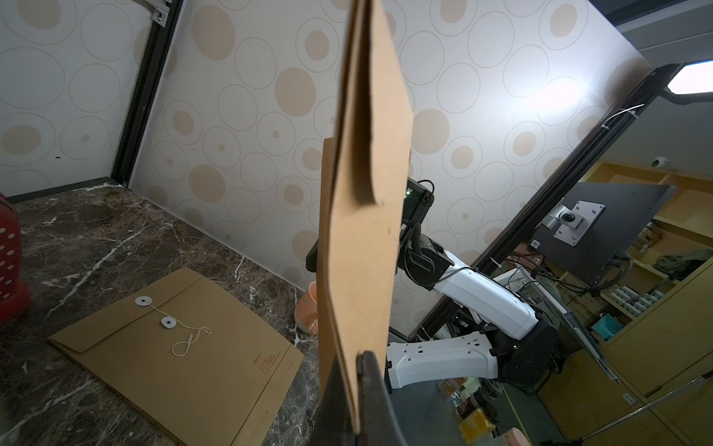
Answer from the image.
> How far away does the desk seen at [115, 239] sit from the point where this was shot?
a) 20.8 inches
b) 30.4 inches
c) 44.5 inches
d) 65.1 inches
a)
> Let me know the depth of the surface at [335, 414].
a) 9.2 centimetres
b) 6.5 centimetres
b)
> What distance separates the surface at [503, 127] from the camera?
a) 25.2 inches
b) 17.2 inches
a)
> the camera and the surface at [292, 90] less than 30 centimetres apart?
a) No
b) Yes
a)
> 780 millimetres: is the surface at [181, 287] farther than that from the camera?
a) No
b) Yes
a)
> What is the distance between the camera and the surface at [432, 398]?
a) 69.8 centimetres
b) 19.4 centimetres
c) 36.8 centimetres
a)
